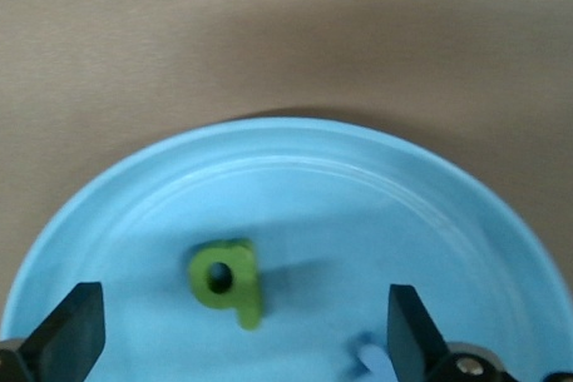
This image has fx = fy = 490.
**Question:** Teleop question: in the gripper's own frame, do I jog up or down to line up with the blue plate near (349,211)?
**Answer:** Move the gripper up.

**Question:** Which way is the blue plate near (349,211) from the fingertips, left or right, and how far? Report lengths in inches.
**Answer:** 1.4 inches to the right, more or less.

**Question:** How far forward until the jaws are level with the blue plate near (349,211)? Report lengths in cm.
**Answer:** Approximately 1.3 centimeters.

